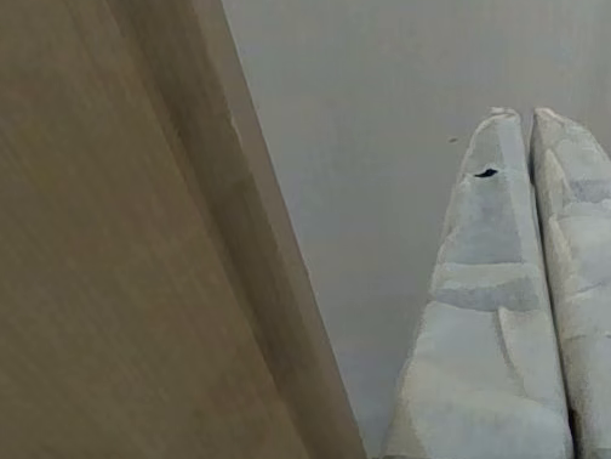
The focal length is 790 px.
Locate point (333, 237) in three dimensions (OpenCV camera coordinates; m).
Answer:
(0.020, 0.005, 0.523)

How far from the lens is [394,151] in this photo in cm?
47.2

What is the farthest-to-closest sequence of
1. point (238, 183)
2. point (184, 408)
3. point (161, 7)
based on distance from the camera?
point (184, 408) → point (238, 183) → point (161, 7)

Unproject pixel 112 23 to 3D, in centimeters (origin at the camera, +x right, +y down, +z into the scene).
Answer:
(-4.5, -4.9, 19.7)

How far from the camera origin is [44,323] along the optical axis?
27.4cm

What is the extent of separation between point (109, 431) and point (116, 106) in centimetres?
16.0

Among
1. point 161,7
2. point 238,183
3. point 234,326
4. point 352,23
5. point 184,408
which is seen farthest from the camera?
point 352,23

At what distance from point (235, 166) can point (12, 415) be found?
0.436 ft

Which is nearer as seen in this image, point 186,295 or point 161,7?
point 161,7

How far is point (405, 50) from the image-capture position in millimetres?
416

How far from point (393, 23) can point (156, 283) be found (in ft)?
0.668

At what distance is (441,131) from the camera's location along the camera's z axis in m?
0.465

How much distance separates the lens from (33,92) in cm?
20.7

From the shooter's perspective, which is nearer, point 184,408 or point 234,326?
point 234,326

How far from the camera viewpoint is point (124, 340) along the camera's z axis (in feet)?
0.945

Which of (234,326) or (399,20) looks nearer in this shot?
(234,326)

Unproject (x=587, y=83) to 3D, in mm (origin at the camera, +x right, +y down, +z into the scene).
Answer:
(169, -88, 453)

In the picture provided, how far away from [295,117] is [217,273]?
0.616 feet

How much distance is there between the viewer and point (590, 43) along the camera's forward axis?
1.411ft

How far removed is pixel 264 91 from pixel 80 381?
7.34 inches

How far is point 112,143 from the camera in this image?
22.3 cm

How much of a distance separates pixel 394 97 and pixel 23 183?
0.830ft

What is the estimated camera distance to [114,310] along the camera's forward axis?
0.903ft
